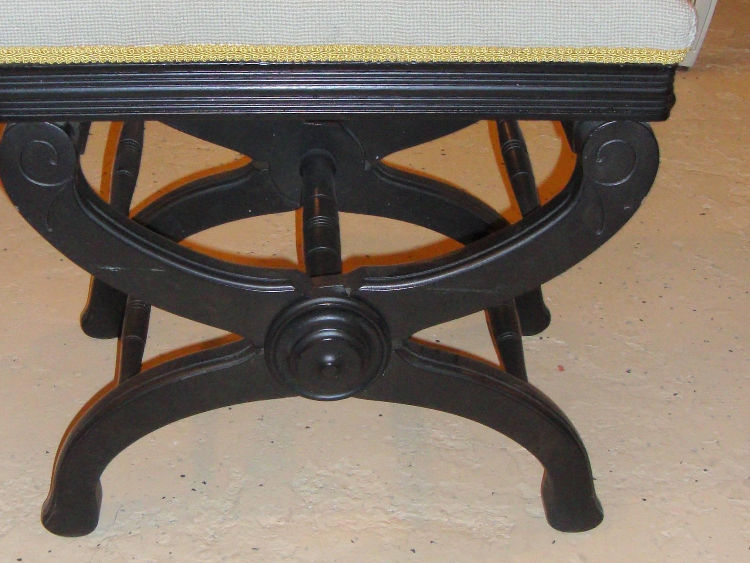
Operator: Please report the distance between the lens and the carved wooden chair frame at (322, 176). Give it in m.
Robot: Depth: 1.3 meters.
Operator: what is distance of the gold braid trim at (318, 56) to the camera
Give it in m.
Robot: Depth: 1.1 meters.
